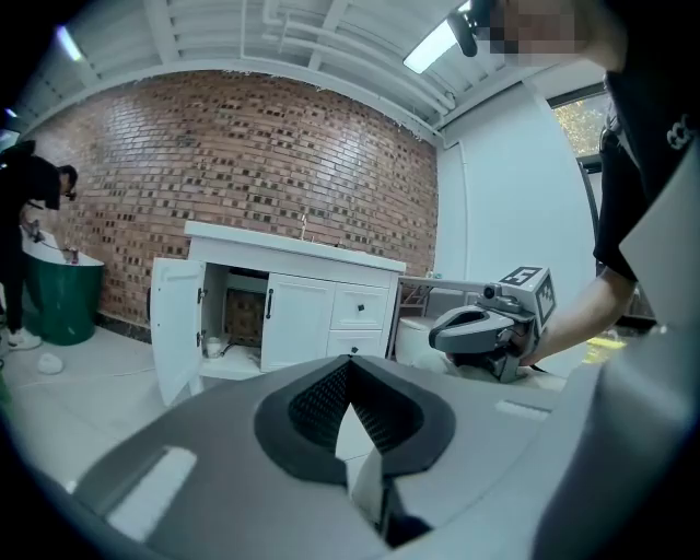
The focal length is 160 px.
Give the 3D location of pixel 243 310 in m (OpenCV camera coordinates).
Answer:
(-0.724, 0.230, 0.988)

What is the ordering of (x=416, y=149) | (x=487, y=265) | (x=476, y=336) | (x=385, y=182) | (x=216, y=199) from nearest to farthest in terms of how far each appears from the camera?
(x=476, y=336)
(x=216, y=199)
(x=487, y=265)
(x=385, y=182)
(x=416, y=149)

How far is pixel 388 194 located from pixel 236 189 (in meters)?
1.253

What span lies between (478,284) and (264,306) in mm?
1275

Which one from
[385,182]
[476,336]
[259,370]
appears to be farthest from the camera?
[385,182]

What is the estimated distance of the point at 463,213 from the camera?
1395mm

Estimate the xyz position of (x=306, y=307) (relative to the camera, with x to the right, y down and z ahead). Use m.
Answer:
(-0.192, 0.139, 0.699)

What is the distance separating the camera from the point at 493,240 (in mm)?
1100

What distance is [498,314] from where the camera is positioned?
181 millimetres

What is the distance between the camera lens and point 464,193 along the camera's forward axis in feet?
4.537

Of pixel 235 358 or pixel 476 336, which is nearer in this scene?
pixel 476 336

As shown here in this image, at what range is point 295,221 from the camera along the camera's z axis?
111.1 centimetres

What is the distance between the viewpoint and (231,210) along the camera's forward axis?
3.032ft

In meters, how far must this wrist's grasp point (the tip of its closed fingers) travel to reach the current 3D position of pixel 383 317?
0.784

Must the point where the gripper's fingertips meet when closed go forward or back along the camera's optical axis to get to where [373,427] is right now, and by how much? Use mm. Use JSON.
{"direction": "back", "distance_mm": 36}

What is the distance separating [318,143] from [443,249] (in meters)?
1.554

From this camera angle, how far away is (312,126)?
109.9 centimetres

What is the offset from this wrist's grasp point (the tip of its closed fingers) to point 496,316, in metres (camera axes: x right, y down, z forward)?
(0.189, 0.002, 0.068)

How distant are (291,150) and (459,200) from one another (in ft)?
5.369

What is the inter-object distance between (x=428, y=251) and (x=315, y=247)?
139.1 centimetres

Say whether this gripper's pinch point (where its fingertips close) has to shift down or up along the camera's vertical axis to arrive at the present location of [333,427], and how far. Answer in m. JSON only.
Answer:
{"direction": "down", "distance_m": 0.039}

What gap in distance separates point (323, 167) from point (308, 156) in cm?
14.4

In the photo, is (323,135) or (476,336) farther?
(323,135)

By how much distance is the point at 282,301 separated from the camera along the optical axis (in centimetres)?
65.8

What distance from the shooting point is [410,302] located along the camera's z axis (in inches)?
57.87

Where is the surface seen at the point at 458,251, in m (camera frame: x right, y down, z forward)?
(1.042, -0.242, 1.419)
